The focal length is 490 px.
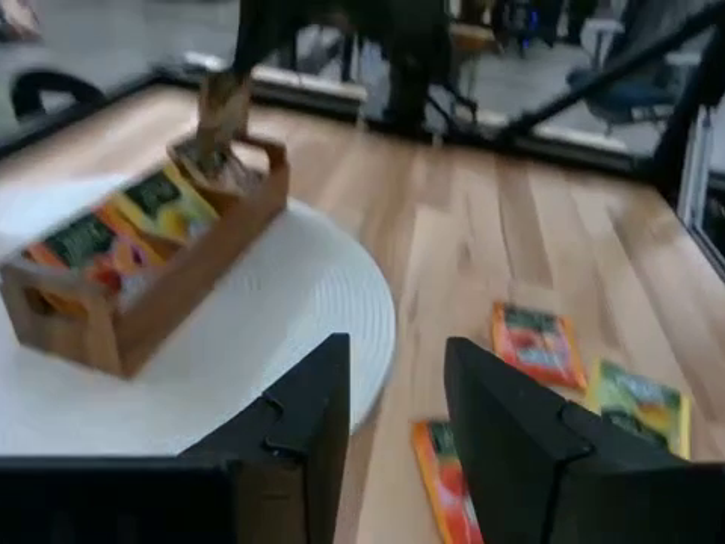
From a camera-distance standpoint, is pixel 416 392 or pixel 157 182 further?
pixel 157 182

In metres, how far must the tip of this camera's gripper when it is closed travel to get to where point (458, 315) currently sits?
0.286

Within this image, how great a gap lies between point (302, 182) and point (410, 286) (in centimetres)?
19.7

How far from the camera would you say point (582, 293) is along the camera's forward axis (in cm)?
43.6

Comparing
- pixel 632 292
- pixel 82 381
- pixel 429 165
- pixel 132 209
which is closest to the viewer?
pixel 82 381

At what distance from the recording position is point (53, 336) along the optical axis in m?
0.287

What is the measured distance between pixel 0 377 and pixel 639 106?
3057 mm

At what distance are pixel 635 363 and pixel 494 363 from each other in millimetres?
340

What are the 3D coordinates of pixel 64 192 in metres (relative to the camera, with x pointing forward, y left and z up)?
(0.444, 0.272, 0.072)

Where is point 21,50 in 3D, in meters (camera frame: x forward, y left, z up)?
(3.421, 2.398, 1.558)

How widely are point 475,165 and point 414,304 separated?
0.321 meters

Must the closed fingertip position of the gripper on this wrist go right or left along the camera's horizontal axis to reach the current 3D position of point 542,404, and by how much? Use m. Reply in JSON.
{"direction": "right", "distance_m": 0.017}

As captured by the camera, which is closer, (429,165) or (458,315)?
(458,315)

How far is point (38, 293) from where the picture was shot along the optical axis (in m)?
0.281

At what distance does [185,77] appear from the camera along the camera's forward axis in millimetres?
713

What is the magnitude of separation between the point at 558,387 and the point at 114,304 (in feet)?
0.947

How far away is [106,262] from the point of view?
30.4 cm

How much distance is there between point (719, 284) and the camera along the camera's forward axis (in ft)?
1.588

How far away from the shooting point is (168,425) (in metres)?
0.271

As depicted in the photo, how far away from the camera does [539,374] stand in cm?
34.2

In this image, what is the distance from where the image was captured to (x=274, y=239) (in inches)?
17.05

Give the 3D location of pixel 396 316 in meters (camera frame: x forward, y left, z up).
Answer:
(0.377, -0.026, -0.034)

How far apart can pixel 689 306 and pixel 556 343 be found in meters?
0.170

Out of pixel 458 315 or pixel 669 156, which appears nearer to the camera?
pixel 458 315

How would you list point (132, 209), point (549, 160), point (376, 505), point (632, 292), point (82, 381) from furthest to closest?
point (549, 160), point (632, 292), point (132, 209), point (82, 381), point (376, 505)

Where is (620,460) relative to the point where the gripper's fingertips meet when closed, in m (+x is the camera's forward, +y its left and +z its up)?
(-0.052, -0.021, -0.002)

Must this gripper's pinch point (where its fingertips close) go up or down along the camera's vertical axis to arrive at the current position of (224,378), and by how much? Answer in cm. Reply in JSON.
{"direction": "down", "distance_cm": 4.6}
